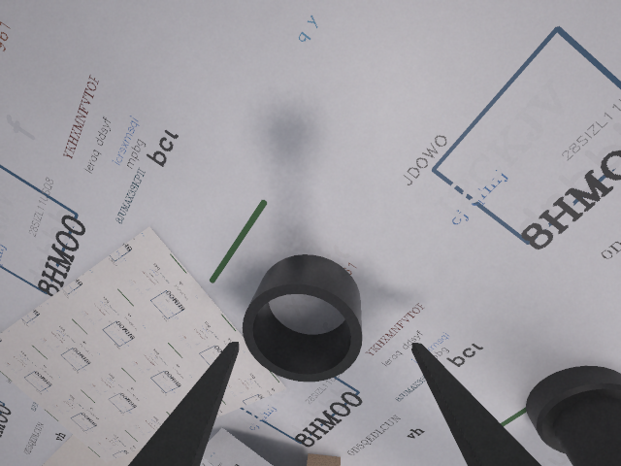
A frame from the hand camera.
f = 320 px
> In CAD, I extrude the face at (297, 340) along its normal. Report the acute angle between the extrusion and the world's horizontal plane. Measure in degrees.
0
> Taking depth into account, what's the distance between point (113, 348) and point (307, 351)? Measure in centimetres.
21.5
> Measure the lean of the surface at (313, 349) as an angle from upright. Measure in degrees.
0
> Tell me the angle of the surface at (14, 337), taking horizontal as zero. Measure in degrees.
0
